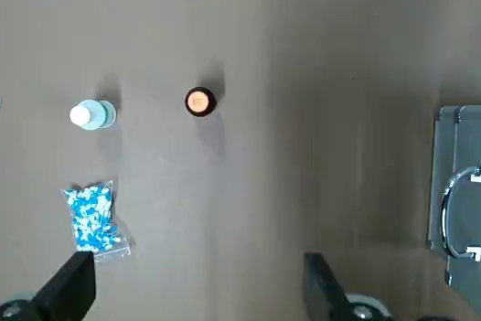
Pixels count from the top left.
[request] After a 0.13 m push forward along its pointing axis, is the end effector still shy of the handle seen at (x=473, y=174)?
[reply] yes
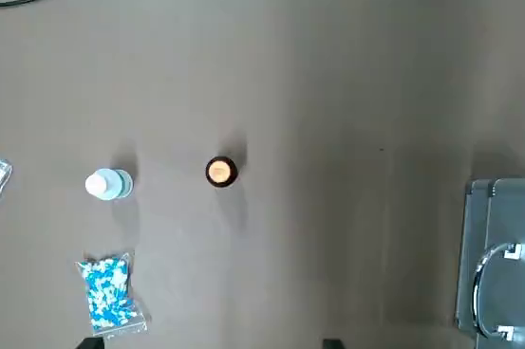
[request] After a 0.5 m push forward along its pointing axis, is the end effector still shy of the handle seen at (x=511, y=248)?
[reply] no
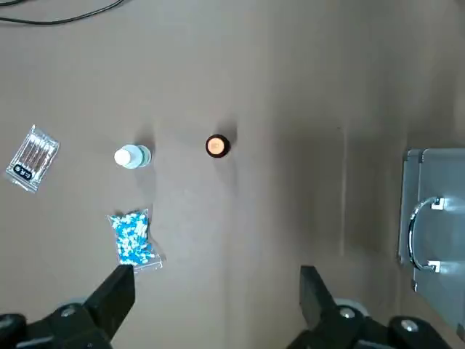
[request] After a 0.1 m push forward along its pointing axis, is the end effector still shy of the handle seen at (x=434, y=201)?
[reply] yes
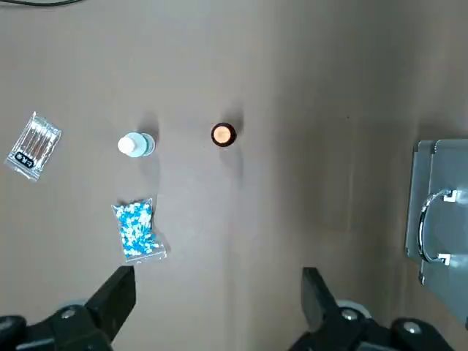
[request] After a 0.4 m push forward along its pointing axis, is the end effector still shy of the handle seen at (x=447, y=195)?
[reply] no
